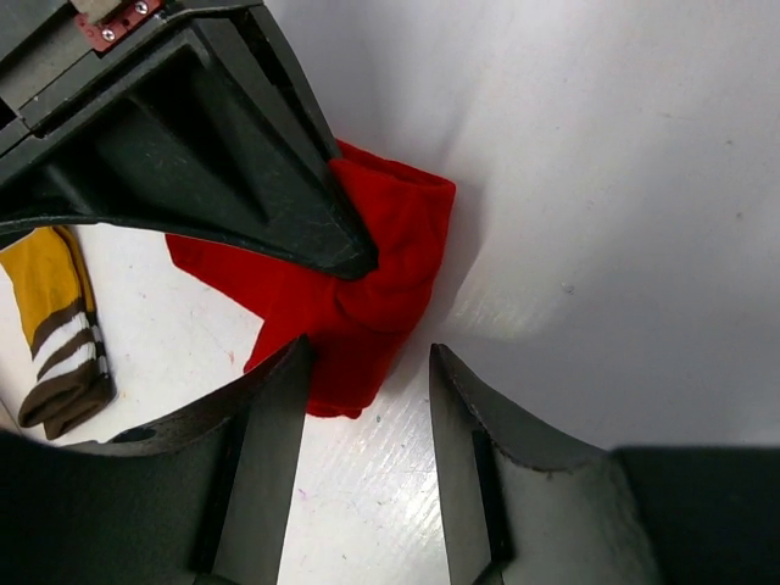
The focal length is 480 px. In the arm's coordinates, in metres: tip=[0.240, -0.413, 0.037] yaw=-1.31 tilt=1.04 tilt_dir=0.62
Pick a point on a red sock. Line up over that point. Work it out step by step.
Red sock: at (358, 322)
Where the gripper would land: (369, 352)
Gap right in the image ≈ -0.001 m
Gap up in the image ≈ 0.009 m
Image right, in the arm's axes = (cos(yaw), sin(yaw)) = (cos(-1.31), sin(-1.31)) = (0.258, -0.966)
Image up, in the arm's axes = (-sin(yaw), cos(yaw)) = (0.966, 0.258)
Move = gap right × image right + gap up × image up = -0.001 × (0.258, -0.966) + 0.009 × (0.966, 0.258) = (0.008, 0.003) m
Target = tip + move = (0.240, -0.413) + (0.008, 0.003) = (0.248, -0.410) m
Length of the move = √(0.008² + 0.003²) = 0.009 m
Lined up already (within 0.02 m)? 0.009 < 0.02, so yes
